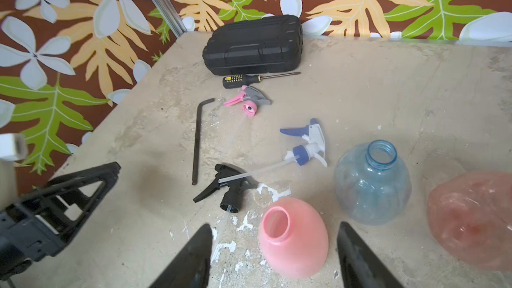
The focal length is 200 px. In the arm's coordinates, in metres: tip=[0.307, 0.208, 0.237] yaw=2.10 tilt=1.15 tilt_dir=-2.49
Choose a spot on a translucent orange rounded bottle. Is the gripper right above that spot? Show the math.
Translucent orange rounded bottle: at (489, 211)
Spot straight below the gripper: (307, 261)
Offset right in the image ≈ 0.174 m
Offset up in the image ≈ 0.035 m
Image right, in the arm's axes = (cos(yaw), sin(yaw)) = (cos(2.10), sin(2.10)) = (-0.505, 0.863)
Image up, in the arm's axes = (-sin(yaw), cos(yaw)) = (-0.863, -0.505)
Move = offset right * image right + offset up * image up = 0.174 * (-0.505, 0.863) + 0.035 * (-0.863, -0.505) = (-0.118, 0.132) m
Goal = tip + move = (0.307, 0.208) + (-0.118, 0.132) = (0.189, 0.340) m
Length of the move = sqrt((-0.118)^2 + 0.132^2) = 0.177 m
Lined up (within 0.02 m)? 0.177 >= 0.02, so no
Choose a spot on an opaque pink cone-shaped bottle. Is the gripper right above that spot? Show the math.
Opaque pink cone-shaped bottle: at (292, 231)
Spot straight below the gripper: (307, 261)
Offset right in the image ≈ -0.006 m
Offset up in the image ≈ 0.017 m
Image right, in the arm's axes = (cos(yaw), sin(yaw)) = (cos(2.10), sin(2.10)) = (-0.505, 0.863)
Image up, in the arm's axes = (-sin(yaw), cos(yaw)) = (-0.863, -0.505)
Move = offset right * image right + offset up * image up = -0.006 * (-0.505, 0.863) + 0.017 * (-0.863, -0.505) = (-0.012, -0.014) m
Goal = tip + move = (0.307, 0.208) + (-0.012, -0.014) = (0.295, 0.194) m
Length of the move = sqrt((-0.012)^2 + (-0.014)^2) = 0.018 m
Lined up (within 0.02 m)? 0.018 < 0.02, so yes
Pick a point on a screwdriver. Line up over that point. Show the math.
Screwdriver: at (234, 81)
Spot straight below the gripper: (307, 261)
Offset right in the image ≈ -0.150 m
Offset up in the image ≈ 0.348 m
Image right, in the arm's axes = (cos(yaw), sin(yaw)) = (cos(2.10), sin(2.10)) = (-0.505, 0.863)
Image up, in the arm's axes = (-sin(yaw), cos(yaw)) = (-0.863, -0.505)
Move = offset right * image right + offset up * image up = -0.150 * (-0.505, 0.863) + 0.348 * (-0.863, -0.505) = (-0.225, -0.305) m
Goal = tip + move = (0.307, 0.208) + (-0.225, -0.305) = (0.082, -0.097) m
Length of the move = sqrt((-0.225)^2 + (-0.305)^2) = 0.379 m
Lined up before the move (within 0.02 m)? 0.379 >= 0.02, so no
